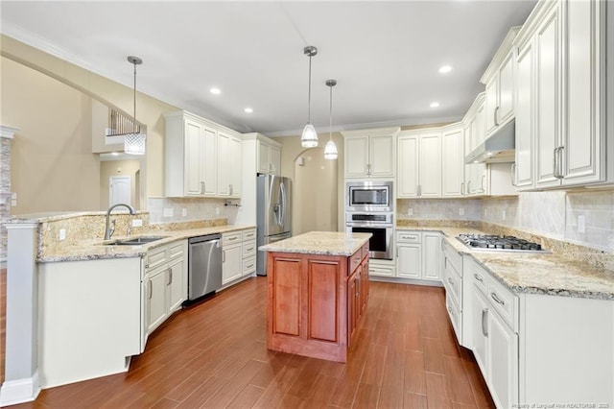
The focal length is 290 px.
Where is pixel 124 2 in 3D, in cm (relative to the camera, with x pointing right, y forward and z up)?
(-138, 219, 153)

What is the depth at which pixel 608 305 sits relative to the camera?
1.27m

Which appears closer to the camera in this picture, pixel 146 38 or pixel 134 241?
pixel 146 38

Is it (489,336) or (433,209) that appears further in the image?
(433,209)

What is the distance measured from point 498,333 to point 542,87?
59.9 inches

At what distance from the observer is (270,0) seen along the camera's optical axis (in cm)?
215

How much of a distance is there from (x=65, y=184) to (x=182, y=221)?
4.49 metres

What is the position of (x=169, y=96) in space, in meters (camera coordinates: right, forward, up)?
(-1.95, 4.09, 1.53)

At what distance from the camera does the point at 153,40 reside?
269cm

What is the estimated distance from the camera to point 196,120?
4.19 metres

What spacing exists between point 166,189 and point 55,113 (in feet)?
15.5

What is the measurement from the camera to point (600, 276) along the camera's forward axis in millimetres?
1519

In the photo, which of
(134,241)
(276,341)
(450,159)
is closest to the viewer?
(276,341)

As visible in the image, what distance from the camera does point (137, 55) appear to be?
2951 millimetres

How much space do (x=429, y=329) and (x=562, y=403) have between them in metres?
1.73

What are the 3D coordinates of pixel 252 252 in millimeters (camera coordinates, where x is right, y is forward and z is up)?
(-950, 5070, -849)

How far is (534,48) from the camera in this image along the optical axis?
6.23 feet

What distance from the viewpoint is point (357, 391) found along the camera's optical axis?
204cm

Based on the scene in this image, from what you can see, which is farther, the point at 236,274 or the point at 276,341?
the point at 236,274

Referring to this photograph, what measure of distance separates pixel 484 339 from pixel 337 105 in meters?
3.51

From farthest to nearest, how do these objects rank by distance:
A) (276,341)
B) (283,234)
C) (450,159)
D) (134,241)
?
(283,234) → (450,159) → (134,241) → (276,341)

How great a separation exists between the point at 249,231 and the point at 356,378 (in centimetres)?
321

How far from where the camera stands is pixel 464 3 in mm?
2160
